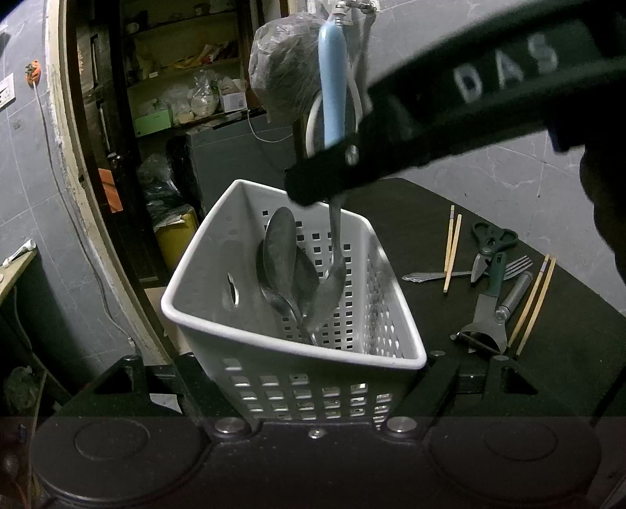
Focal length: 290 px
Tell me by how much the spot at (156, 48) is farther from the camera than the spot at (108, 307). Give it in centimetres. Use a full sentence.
The depth of the spot at (156, 48) exceeds that of the spot at (108, 307) by 46.7 centimeters.
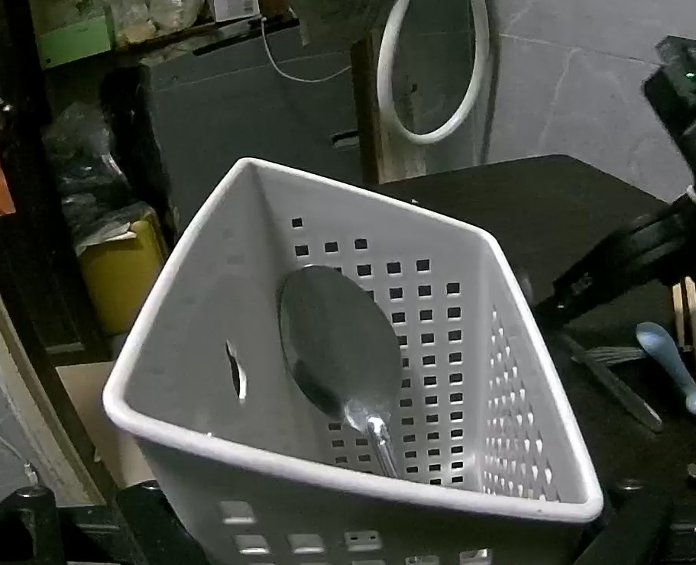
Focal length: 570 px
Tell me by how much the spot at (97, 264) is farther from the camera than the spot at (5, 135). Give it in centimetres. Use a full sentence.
The depth of the spot at (97, 264) exceeds that of the spot at (5, 135) by 27.8 centimeters.
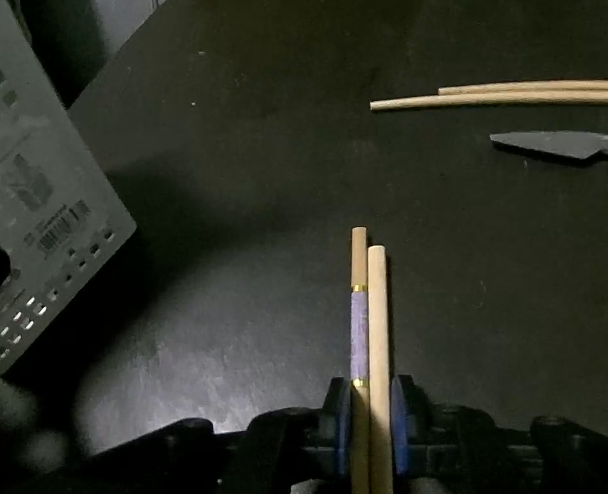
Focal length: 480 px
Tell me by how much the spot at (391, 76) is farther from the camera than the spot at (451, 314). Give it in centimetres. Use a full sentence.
The depth of the spot at (391, 76) exceeds that of the spot at (451, 314) by 8.3 centimeters.
